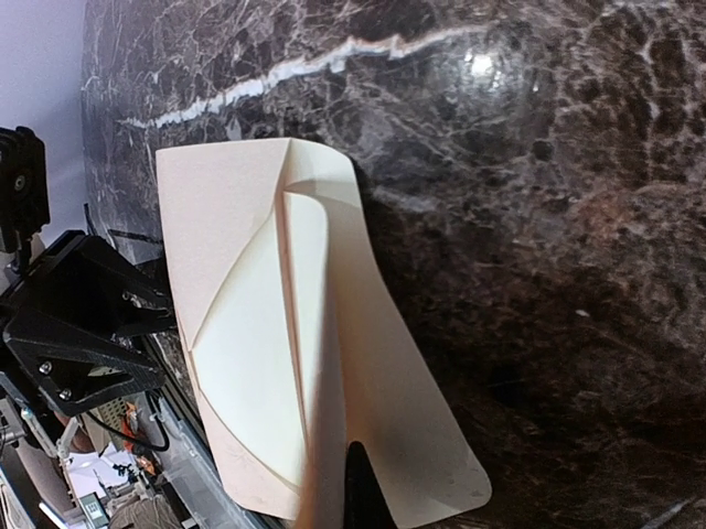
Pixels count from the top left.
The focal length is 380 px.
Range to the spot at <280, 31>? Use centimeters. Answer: 9.0 centimeters.
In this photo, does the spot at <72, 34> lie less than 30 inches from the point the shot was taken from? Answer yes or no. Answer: Yes.
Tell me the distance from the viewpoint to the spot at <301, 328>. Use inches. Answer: About 4.3 inches.
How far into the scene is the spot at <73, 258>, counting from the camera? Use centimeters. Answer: It's about 17.0 centimeters away.
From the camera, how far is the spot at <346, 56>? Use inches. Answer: Looks like 3.0 inches.
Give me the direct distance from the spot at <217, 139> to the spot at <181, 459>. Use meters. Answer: About 0.397 meters.
